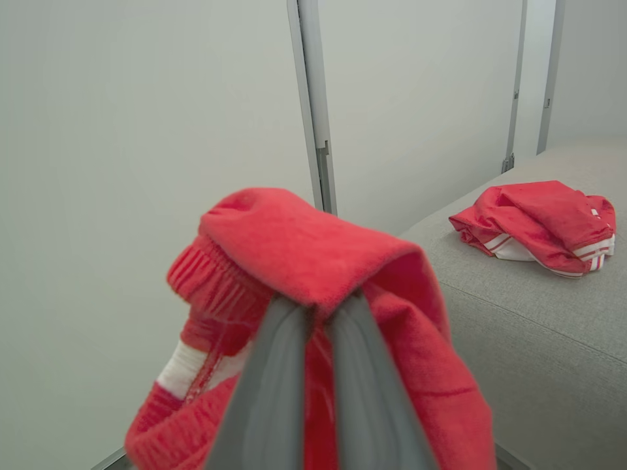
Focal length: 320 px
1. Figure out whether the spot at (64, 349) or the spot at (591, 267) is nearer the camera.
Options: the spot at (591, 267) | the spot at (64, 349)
the spot at (591, 267)
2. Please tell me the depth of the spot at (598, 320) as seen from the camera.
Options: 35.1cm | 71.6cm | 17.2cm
35.1cm
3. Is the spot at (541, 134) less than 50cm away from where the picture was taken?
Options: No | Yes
No
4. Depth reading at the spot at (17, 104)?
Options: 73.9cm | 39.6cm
39.6cm
